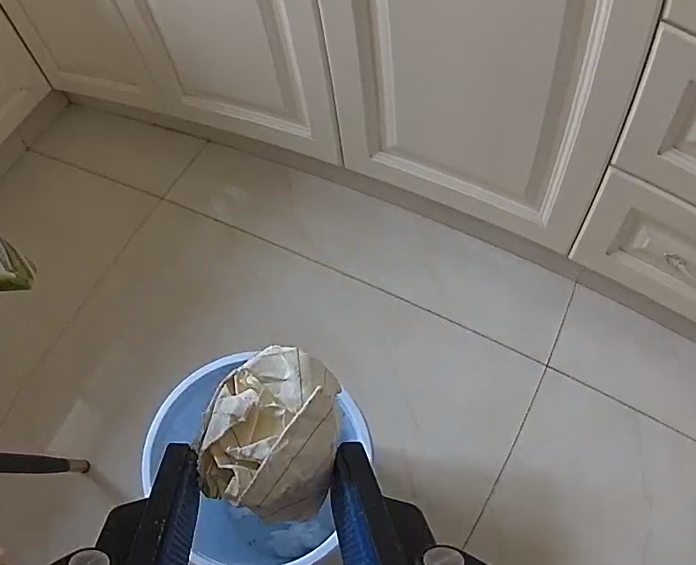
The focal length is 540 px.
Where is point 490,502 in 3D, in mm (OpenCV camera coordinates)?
(224, 322, 748)

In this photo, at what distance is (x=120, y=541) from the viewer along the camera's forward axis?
7.7 centimetres

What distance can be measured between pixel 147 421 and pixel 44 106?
88.9cm

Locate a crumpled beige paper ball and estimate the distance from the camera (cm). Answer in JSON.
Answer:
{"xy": [271, 436], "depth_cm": 11.0}

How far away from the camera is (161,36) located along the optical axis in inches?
33.61

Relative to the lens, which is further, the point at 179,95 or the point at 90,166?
the point at 90,166

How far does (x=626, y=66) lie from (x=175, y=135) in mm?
951

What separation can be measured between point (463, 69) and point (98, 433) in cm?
79.8

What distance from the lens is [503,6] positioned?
528 mm

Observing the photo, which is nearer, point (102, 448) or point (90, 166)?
point (102, 448)

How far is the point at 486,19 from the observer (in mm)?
557

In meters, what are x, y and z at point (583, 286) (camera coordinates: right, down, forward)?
(0.425, 0.001, 0.906)

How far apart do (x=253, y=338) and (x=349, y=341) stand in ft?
0.53

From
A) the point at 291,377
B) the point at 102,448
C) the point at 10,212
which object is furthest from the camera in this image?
the point at 10,212

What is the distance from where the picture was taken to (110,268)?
988 mm

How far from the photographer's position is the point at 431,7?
57.8 cm

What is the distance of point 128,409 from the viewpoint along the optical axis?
0.84 meters

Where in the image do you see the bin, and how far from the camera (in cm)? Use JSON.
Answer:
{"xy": [174, 401], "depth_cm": 56.8}

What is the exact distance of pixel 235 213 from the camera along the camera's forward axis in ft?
3.38
